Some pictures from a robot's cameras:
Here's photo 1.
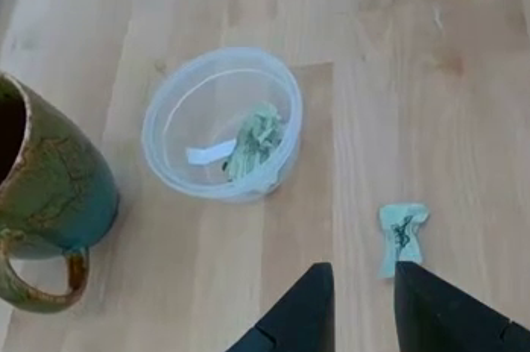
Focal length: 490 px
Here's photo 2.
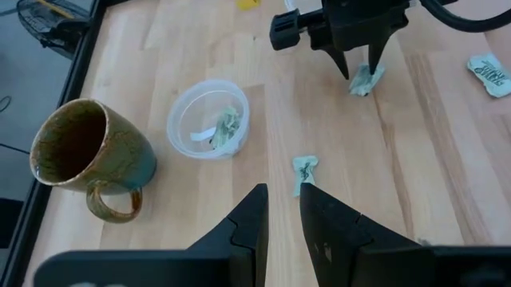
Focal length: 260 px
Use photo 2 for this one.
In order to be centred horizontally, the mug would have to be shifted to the right.
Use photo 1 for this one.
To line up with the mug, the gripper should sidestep left.
